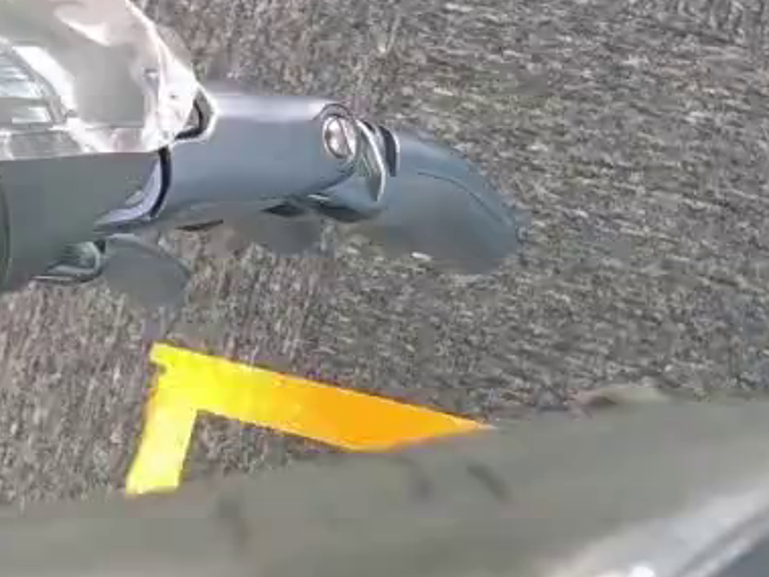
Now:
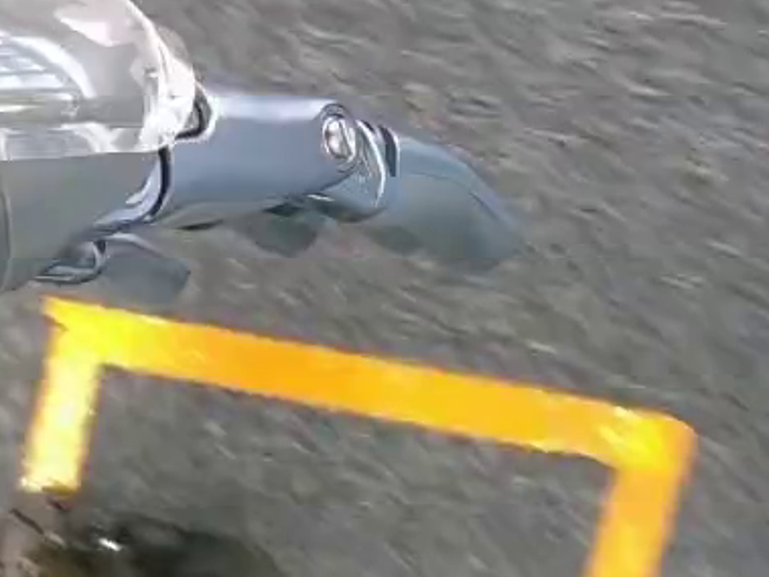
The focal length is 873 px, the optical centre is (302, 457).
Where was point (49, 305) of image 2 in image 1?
[157, 352]
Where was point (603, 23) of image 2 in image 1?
[745, 86]
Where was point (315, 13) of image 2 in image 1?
[439, 71]
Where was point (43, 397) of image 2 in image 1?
[140, 439]
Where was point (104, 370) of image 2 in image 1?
[201, 416]
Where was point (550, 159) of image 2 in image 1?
[679, 225]
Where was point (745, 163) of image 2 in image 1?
out of view
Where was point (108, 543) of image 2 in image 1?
out of view
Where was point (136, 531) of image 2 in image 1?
out of view
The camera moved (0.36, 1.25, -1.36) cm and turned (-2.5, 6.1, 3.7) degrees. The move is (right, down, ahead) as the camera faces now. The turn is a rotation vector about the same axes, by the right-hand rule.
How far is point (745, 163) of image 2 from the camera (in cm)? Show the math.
In image 1: out of view, so can't triangulate
Estimated depth ≈ 51.5 cm
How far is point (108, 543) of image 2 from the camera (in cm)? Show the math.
In image 1: out of view, so can't triangulate
Estimated depth ≈ 55.3 cm
